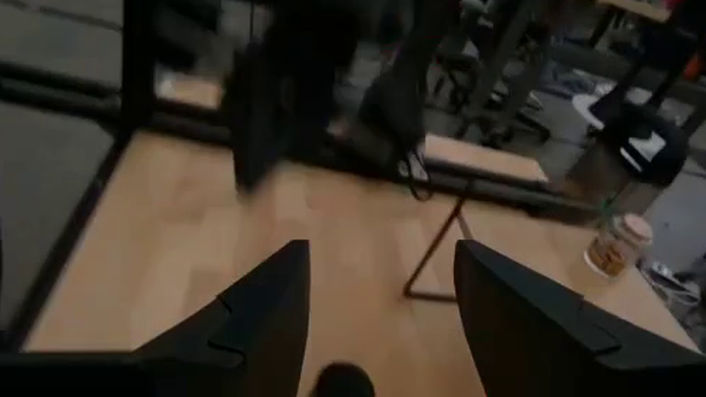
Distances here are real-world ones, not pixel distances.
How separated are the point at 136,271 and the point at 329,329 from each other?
210mm

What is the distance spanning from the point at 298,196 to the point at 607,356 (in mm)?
593

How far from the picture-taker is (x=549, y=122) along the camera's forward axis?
126.28 inches

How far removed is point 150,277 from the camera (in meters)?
0.47

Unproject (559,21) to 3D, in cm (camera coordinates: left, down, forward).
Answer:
(-108.7, -93.2, 240.9)

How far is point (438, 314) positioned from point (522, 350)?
0.50 meters

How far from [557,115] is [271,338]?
3558 mm

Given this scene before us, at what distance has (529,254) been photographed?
0.45 m

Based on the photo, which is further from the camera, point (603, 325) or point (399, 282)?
point (399, 282)

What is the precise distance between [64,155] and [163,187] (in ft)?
0.43

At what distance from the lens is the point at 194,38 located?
0.26 m

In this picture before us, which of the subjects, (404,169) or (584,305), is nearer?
(584,305)

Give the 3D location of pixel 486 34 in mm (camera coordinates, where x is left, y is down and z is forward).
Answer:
(-825, -1012, 2816)

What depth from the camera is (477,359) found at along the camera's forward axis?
0.309ft

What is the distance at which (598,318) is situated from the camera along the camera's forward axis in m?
0.07

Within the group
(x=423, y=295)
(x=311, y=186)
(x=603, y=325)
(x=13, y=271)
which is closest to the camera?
(x=603, y=325)

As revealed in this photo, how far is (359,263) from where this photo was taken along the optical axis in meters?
0.58

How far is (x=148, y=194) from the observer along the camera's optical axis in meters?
0.56

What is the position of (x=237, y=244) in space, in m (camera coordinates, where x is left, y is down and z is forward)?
(0.137, 0.054, 0.545)

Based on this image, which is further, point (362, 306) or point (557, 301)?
point (362, 306)

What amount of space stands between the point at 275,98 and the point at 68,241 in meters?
0.36

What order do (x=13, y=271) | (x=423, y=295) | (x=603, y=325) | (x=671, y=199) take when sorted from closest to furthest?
(x=603, y=325) → (x=13, y=271) → (x=423, y=295) → (x=671, y=199)

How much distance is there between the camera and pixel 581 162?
718 millimetres
